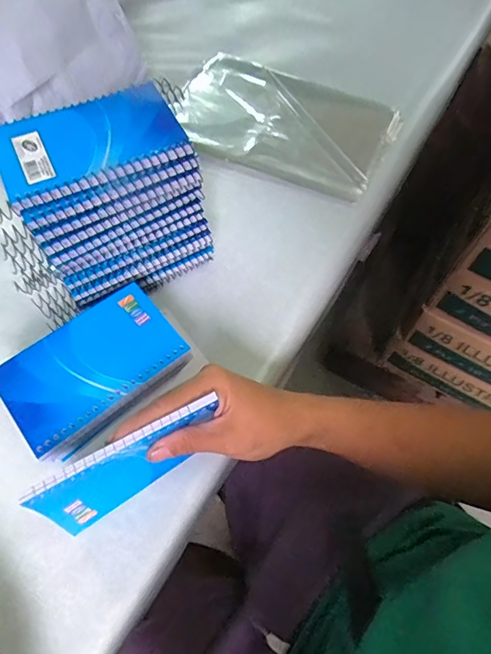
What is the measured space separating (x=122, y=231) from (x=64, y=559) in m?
0.24

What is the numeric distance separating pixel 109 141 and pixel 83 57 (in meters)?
0.21

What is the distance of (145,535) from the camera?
1.036 feet

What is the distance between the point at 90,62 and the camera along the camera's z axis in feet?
1.48

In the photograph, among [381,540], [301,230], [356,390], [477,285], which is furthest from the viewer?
[356,390]

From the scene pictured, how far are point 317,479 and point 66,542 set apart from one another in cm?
23.8

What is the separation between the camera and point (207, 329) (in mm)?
397

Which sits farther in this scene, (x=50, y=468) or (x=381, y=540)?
(x=381, y=540)

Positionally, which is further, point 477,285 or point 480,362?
point 480,362

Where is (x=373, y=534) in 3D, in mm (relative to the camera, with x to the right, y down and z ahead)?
(118, 193, 406)

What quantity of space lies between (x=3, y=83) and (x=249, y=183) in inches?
9.66

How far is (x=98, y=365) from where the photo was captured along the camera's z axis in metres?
0.33

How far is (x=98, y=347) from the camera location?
1.110ft

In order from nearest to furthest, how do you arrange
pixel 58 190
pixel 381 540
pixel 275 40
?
pixel 58 190 → pixel 381 540 → pixel 275 40

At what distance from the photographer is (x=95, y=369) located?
1.078 feet

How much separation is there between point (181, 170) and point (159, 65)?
0.37 m

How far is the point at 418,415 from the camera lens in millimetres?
329

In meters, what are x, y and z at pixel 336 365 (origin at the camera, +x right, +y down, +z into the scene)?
(0.248, 0.105, 1.194)

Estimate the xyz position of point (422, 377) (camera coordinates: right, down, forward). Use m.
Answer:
(0.416, 0.119, 1.027)

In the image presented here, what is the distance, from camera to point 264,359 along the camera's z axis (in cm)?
37.9

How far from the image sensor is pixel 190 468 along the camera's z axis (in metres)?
0.34

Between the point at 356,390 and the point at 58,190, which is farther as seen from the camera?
the point at 356,390

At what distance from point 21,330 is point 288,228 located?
0.900 ft
